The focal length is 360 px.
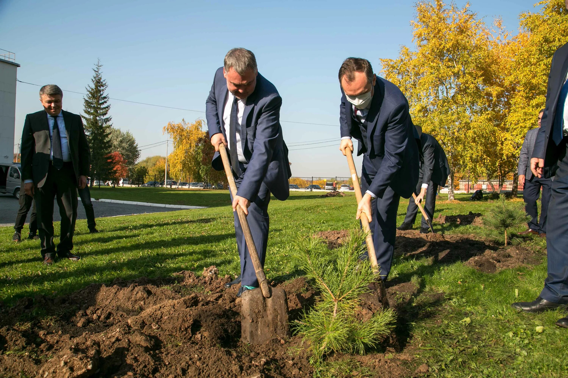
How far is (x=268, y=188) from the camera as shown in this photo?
10.6ft

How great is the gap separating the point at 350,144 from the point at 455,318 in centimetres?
186

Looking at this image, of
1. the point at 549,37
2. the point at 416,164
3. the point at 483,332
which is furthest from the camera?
the point at 549,37

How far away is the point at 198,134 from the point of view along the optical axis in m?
44.8

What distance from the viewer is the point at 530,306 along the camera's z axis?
2961 millimetres

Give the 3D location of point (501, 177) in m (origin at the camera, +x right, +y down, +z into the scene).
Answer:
(15.02, -0.80, 24.88)

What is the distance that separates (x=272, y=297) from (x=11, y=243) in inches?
228

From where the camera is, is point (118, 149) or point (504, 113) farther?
point (118, 149)

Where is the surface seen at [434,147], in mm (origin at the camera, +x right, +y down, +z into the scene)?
(2820, -772, 6750)

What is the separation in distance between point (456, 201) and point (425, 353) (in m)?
18.5

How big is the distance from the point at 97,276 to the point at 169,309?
74.6 inches

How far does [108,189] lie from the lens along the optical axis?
4216cm

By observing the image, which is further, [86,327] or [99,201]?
[99,201]

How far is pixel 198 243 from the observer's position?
245 inches

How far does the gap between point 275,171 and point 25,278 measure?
124 inches

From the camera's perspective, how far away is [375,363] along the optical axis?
2.21 m

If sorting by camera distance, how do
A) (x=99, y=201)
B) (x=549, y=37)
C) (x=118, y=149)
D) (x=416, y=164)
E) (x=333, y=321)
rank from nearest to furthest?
(x=333, y=321) → (x=416, y=164) → (x=549, y=37) → (x=99, y=201) → (x=118, y=149)

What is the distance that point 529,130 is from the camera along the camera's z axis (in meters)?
6.59

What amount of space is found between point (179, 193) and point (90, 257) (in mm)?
30832

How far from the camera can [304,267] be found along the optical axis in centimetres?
257

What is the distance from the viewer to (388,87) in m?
3.41

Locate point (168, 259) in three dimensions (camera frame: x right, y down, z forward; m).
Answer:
(-1.58, 0.97, 4.91)

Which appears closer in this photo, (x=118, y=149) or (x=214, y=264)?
(x=214, y=264)
